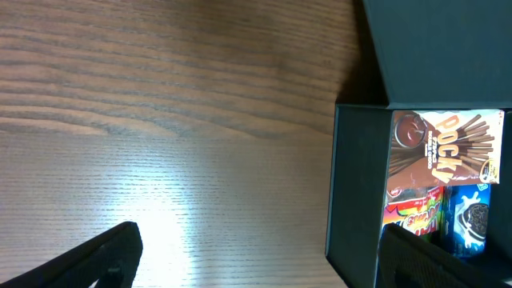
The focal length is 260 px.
From the camera's point of view, which way should the gripper move to get away from the blue cookie packet at (466, 198), left or right?
Answer:
Left
After a vertical cut through the gripper's center, which piece, left or right, should I keep to hold on to the blue cookie packet at (466, 198)?
Answer:
Right
